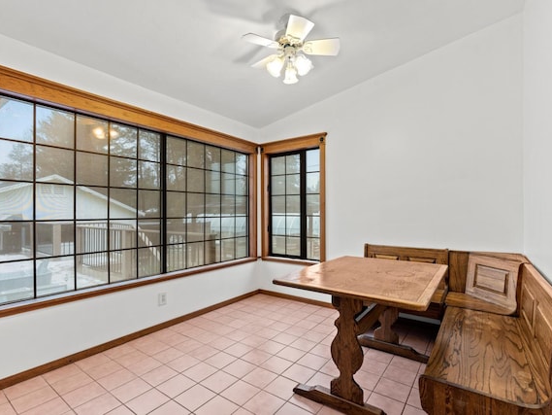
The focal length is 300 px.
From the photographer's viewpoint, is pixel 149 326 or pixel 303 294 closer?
pixel 149 326

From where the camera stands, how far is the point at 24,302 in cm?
237

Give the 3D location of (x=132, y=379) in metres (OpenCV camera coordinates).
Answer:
(-1.12, 1.34, 2.34)

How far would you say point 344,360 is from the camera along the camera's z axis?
2.03 m

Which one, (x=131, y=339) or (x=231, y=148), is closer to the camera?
(x=131, y=339)

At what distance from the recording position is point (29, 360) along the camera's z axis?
7.66 feet

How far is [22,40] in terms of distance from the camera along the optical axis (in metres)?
2.27

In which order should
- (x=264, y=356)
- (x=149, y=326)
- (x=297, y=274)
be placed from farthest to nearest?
(x=149, y=326) > (x=264, y=356) > (x=297, y=274)

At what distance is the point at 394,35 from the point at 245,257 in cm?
337

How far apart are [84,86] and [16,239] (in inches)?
55.3

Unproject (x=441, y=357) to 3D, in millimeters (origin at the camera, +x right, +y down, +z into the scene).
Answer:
(951, 856, 1711)

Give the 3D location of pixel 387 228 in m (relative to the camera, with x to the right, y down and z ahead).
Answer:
(1.31, 0.25, 3.50)

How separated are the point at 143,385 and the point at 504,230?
3430 millimetres

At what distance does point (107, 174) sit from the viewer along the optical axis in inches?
116

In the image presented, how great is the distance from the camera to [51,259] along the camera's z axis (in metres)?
2.58

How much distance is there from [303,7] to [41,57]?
6.92ft

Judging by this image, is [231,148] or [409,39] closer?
[409,39]

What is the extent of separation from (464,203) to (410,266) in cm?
108

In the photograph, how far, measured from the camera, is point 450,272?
3020 mm

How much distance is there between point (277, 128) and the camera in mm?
4465

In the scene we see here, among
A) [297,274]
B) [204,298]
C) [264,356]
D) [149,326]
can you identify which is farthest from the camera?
[204,298]

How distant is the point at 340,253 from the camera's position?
12.7 feet

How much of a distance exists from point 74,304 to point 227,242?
81.3 inches
